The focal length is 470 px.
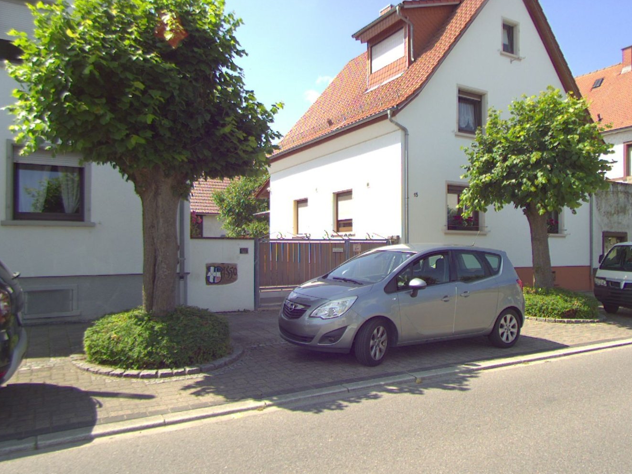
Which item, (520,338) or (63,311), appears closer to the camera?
(520,338)

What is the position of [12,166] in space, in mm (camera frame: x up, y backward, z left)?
(1257, -8767, 5673)

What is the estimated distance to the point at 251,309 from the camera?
1053 centimetres

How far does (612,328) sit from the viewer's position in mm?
9044

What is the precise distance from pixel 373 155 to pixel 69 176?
27.1 feet

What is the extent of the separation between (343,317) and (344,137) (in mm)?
10128

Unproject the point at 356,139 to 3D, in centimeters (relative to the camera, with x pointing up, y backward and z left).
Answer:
(295, -1485, -127)

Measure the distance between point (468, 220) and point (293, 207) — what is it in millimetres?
7199

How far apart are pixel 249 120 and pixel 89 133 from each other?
230 cm

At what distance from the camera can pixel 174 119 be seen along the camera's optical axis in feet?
20.0

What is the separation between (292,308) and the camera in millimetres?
6562

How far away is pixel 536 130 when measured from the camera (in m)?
10.2

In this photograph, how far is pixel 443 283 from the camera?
6.93 metres

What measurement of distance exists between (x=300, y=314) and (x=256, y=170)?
2005 mm

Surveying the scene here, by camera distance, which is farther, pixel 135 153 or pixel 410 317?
pixel 410 317

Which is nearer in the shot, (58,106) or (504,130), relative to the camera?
(58,106)

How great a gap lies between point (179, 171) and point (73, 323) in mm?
3779

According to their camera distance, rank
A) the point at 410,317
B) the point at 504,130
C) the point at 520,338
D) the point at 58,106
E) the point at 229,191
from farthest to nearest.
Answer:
1. the point at 229,191
2. the point at 504,130
3. the point at 520,338
4. the point at 410,317
5. the point at 58,106

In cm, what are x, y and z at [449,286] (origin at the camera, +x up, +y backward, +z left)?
(-69, -685, -194)

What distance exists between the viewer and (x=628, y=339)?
8.21 meters

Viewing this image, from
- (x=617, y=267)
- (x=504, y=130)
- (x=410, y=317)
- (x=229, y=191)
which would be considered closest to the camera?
(x=410, y=317)

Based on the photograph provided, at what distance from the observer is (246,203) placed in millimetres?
29718

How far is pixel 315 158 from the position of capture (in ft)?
56.0
